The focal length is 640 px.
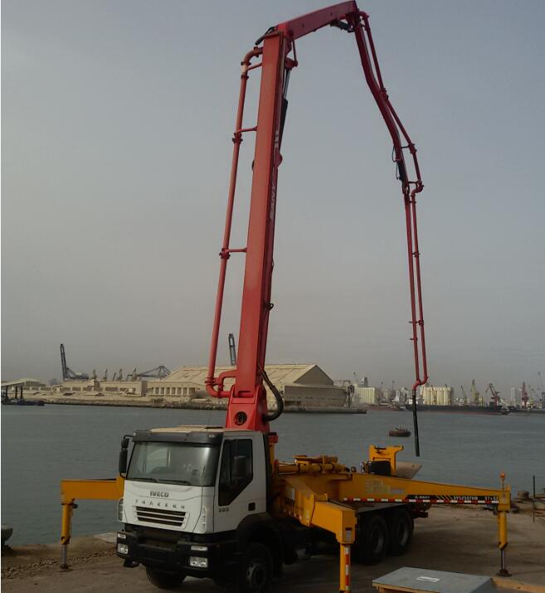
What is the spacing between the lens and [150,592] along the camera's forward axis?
9.09m

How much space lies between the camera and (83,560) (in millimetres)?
10945

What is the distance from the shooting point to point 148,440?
8.67 meters

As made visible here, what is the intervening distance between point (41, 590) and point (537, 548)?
30.1ft

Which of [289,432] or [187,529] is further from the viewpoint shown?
[289,432]

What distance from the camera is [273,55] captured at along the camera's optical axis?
11.4m

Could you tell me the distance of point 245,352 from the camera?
33.9 feet

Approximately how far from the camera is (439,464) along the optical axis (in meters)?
44.2

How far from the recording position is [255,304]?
10.4 m

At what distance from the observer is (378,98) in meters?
14.4

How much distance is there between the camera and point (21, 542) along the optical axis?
53.9 ft

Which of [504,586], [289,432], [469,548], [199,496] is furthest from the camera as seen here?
[289,432]

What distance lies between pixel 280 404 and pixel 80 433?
58599mm

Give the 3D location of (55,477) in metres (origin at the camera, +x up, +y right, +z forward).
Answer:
(-8.64, -10.35, 30.42)

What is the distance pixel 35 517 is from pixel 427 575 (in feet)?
55.6

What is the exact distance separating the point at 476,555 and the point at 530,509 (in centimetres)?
695

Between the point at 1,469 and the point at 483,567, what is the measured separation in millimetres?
27822

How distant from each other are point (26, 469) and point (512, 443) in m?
58.9

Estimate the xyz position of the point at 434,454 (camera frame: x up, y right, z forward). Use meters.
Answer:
(-13.22, 13.56, 53.38)

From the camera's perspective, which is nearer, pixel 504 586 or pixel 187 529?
pixel 504 586

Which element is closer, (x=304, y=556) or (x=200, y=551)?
(x=200, y=551)

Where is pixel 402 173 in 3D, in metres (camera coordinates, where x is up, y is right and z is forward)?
(2.94, 3.11, 15.22)

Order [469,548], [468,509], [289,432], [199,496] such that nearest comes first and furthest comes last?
1. [199,496]
2. [469,548]
3. [468,509]
4. [289,432]
